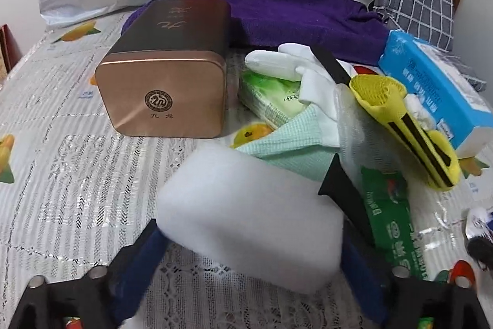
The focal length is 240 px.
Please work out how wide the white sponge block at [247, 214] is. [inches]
2.0 inches
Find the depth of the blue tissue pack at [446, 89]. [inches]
6.5 inches
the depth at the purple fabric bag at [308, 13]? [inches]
13.4 inches
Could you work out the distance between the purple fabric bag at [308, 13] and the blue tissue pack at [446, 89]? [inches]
10.3 inches
